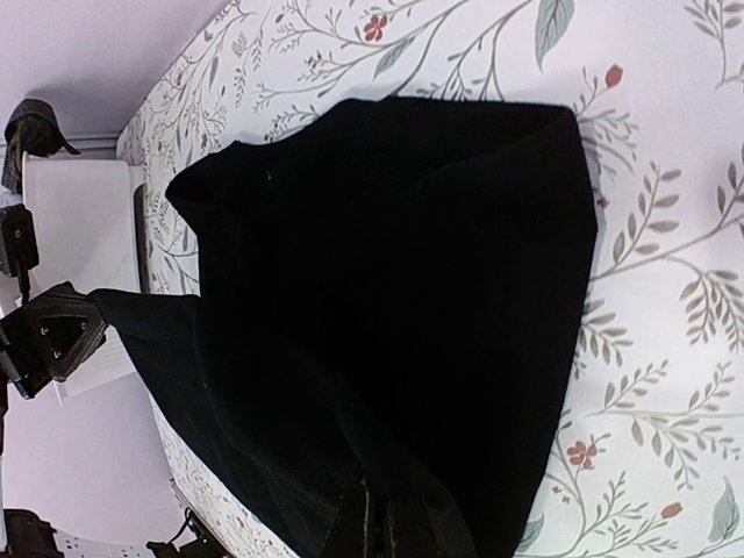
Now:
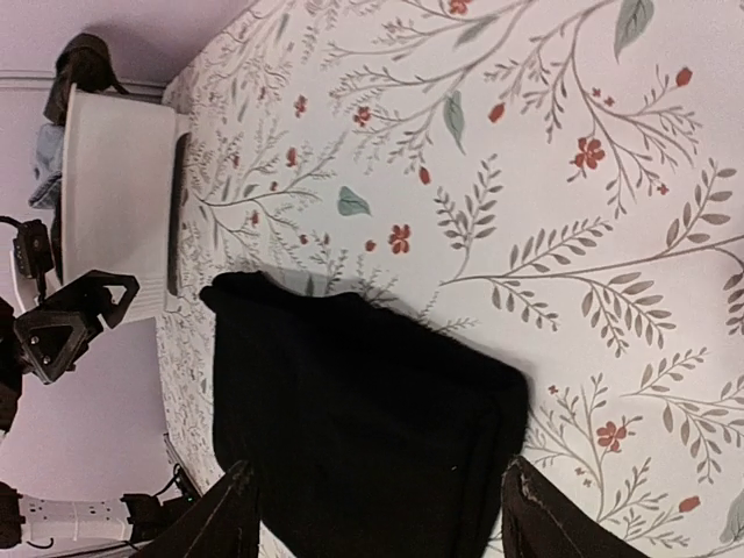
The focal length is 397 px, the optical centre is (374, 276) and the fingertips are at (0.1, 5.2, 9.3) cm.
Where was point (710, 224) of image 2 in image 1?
[659, 234]
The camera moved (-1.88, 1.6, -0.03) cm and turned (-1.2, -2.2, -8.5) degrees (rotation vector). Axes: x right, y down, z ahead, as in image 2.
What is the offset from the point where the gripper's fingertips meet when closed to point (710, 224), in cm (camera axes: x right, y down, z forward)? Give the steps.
Same point in image 1: (659, 234)
Lens distortion: too large to triangulate
Estimated depth: about 10.3 cm
Right of the camera: about 11.8 cm
Down from the camera: about -1.8 cm
From the fingertips = (right, down, depth) - fingertips = (11.8, -1.8, 10.3) - (0.1, 5.2, 9.3) = (11.7, -7.0, 1.0) cm
Between the fingers? no
